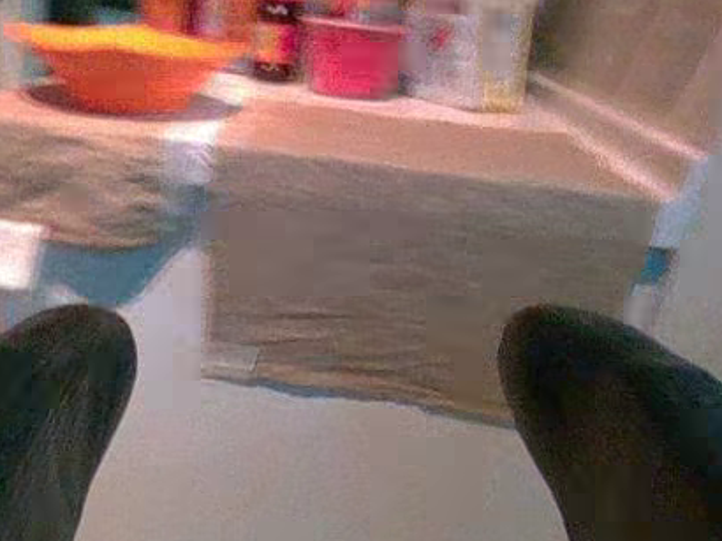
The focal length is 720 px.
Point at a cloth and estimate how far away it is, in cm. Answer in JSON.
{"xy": [381, 245], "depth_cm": 47.3}
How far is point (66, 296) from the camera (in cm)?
50.8
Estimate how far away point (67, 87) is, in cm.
51.7
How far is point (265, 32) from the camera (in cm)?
77.5
